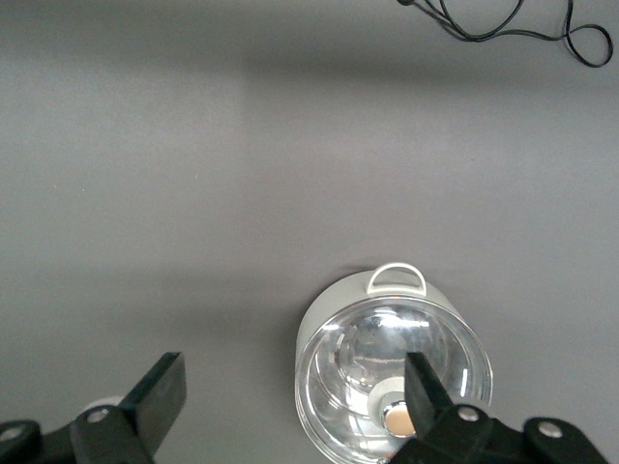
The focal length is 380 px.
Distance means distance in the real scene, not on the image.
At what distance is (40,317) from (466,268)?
669 mm

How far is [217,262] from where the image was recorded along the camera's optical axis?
570 millimetres

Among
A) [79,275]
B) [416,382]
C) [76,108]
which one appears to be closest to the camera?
[416,382]

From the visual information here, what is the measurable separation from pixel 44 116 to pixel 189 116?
213 millimetres

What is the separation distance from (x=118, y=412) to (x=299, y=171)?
0.46 meters

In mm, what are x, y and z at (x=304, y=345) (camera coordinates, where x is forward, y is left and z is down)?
(464, 10, 139)

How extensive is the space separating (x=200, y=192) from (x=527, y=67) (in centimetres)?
50.4

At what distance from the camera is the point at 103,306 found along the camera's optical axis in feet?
1.91

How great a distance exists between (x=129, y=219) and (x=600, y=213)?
2.319 feet

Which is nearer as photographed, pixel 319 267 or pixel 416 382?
pixel 416 382

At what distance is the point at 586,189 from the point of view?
550mm

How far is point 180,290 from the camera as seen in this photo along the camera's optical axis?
577 mm

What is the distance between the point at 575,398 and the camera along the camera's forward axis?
0.60 meters

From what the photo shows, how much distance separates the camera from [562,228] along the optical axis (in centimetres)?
55.8

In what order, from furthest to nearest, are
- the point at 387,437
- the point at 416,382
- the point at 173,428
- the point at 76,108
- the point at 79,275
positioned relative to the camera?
the point at 173,428 → the point at 79,275 → the point at 76,108 → the point at 387,437 → the point at 416,382

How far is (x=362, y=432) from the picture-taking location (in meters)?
0.51

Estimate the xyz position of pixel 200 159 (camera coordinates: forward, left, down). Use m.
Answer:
(0.547, 0.164, -0.109)

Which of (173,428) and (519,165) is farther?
(173,428)

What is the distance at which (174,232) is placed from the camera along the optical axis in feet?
1.85

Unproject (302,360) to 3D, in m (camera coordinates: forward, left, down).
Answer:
(0.456, 0.012, 0.154)

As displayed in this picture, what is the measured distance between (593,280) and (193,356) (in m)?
0.63

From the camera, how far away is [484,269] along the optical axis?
569mm

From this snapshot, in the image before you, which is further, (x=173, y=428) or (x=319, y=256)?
(x=173, y=428)
